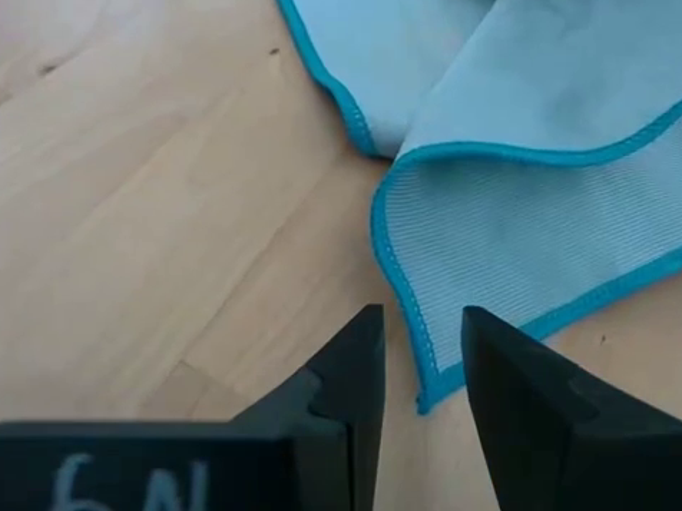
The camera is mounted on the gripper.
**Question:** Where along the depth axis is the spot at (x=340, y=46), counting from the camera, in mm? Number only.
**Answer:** 186

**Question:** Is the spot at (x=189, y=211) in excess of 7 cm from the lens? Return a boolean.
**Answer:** true

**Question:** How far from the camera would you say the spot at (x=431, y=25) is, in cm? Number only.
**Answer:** 20.0

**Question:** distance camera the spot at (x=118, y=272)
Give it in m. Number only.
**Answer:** 0.130

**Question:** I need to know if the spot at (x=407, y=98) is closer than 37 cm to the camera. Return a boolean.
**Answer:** true

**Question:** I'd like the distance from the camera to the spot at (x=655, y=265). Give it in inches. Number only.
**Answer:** 6.2

